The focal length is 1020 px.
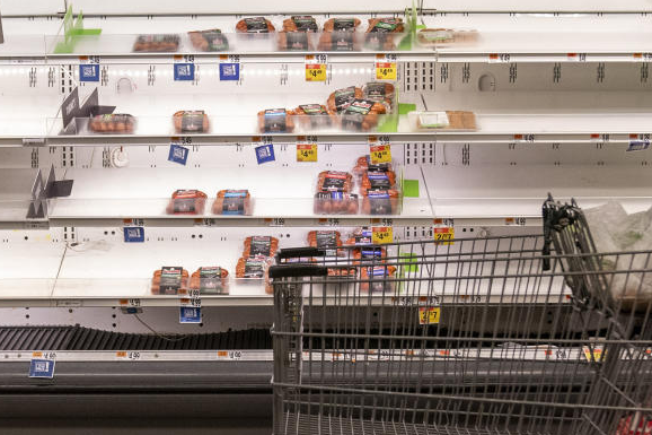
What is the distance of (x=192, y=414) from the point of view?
10.2 feet

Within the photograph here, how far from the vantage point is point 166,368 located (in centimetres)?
316

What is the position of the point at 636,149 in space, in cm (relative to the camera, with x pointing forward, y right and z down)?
(389, 114, -24)

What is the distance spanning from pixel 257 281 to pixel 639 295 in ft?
5.03

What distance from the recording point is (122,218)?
3453 millimetres

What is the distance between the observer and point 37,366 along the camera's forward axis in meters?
3.12

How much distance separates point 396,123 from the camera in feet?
11.7

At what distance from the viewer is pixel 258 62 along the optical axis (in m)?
3.83

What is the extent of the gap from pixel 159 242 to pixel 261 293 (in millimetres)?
547

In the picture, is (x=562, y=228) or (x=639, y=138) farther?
(x=639, y=138)

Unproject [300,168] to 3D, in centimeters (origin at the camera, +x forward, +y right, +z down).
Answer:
(384, -10, -18)

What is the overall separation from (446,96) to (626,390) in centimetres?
160

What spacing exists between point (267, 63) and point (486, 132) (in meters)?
0.88

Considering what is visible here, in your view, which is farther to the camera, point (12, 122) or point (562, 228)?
point (12, 122)

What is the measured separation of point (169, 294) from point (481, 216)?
108 centimetres

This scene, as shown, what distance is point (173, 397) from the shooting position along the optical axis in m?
3.11

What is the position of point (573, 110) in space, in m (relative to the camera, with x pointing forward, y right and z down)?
(3.76, 0.88, -0.38)

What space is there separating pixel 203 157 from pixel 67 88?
0.56 meters

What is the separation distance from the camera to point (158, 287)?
137 inches

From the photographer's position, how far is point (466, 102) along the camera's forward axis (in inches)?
150
